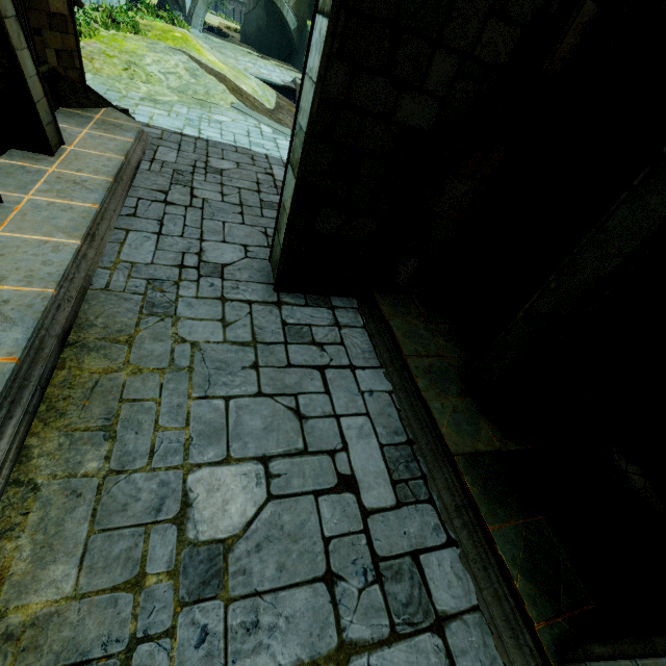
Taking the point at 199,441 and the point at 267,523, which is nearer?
the point at 267,523

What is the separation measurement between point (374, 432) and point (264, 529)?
174cm

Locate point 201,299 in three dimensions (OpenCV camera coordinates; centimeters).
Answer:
(-204, -52, 515)

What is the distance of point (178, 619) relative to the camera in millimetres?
2588

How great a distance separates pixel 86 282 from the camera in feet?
15.4

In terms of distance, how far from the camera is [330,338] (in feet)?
17.5

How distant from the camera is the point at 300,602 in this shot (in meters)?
2.88

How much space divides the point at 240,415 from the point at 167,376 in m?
1.03

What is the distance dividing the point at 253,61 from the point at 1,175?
79.2 ft

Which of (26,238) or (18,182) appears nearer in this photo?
(26,238)

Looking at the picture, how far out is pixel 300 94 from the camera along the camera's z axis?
457 cm

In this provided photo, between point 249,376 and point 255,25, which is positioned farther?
point 255,25

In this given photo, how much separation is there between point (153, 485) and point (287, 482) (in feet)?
4.25

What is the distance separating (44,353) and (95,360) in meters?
0.48

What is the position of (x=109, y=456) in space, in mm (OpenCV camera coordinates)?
(-2181, 1205, 3254)

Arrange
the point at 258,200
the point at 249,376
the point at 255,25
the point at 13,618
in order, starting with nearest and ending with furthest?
the point at 13,618
the point at 249,376
the point at 258,200
the point at 255,25

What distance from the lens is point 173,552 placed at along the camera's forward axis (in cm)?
287

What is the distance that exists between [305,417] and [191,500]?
1.51 meters

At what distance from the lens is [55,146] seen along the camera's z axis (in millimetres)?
6449

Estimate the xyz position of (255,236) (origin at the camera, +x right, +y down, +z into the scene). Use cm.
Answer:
(-161, -199, 689)

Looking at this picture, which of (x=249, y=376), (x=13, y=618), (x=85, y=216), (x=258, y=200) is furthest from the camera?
(x=258, y=200)

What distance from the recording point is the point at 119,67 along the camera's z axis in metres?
12.2

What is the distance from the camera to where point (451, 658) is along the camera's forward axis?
2.89 meters
